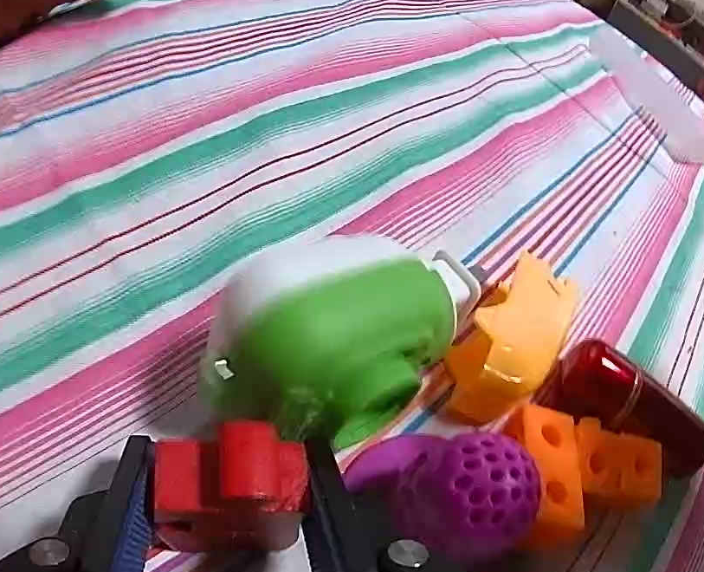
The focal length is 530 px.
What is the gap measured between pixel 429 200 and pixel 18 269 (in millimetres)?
159

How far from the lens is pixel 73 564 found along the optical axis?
0.212 ft

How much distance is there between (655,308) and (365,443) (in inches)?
6.83

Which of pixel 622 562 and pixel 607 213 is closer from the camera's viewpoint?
pixel 622 562

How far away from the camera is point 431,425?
159 millimetres

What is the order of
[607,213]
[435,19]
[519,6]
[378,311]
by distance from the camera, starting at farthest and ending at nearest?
[519,6] > [435,19] > [607,213] > [378,311]

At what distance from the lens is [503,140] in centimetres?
27.0

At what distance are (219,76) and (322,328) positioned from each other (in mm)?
172

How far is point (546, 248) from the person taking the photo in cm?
22.9

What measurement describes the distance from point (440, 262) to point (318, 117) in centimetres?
11.0

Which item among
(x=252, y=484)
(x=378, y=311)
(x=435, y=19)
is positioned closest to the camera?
(x=252, y=484)

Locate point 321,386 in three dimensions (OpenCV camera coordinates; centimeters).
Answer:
(-0.6, 2.1, 11.0)

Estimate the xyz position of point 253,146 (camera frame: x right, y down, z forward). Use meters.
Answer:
(-0.038, -0.056, 0.208)

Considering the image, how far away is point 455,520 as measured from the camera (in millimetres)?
108

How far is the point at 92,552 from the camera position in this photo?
6.9cm

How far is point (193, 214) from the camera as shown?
0.586 ft

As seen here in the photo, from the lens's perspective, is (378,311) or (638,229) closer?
(378,311)

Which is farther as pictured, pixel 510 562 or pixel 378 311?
pixel 510 562

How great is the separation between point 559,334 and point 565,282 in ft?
0.088

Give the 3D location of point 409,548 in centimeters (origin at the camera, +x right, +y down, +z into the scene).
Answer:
(1.1, 4.2, 8.0)

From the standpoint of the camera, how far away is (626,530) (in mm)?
156

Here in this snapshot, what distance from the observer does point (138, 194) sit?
17.6 centimetres

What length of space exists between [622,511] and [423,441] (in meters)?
0.093
